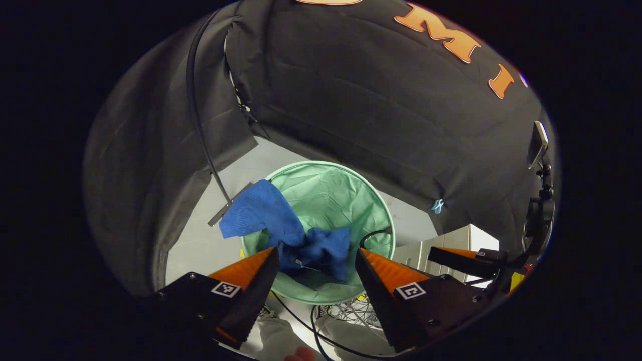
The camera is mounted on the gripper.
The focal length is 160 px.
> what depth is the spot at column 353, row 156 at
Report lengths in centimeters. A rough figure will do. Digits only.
94
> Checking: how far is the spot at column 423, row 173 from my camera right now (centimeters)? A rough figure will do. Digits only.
85
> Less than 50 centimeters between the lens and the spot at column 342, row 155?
No
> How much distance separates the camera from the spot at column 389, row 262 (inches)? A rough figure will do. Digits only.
5
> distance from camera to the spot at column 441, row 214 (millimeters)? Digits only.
1015
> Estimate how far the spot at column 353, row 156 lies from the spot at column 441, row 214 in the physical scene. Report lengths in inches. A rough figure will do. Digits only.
37
